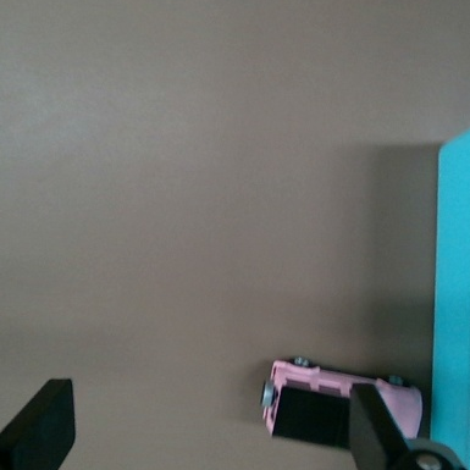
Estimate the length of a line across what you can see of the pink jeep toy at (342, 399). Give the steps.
True span ≈ 5.5 cm
Opposite edges: (333, 446), (348, 374)
Span in pixels = √((348 − 333)² + (446 − 374)²) = 74 px
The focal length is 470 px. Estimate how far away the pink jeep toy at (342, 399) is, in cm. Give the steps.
Distance = focal length × true span ÷ span in pixels = 470 × 5.5 ÷ 74 = 34.9 cm
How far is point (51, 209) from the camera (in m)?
0.400
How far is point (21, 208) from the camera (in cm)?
40.1
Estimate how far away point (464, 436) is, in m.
0.293
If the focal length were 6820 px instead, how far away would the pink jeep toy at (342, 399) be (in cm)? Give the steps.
Distance = focal length × true span ÷ span in pixels = 6820 × 5.5 ÷ 74 = 506.9 cm
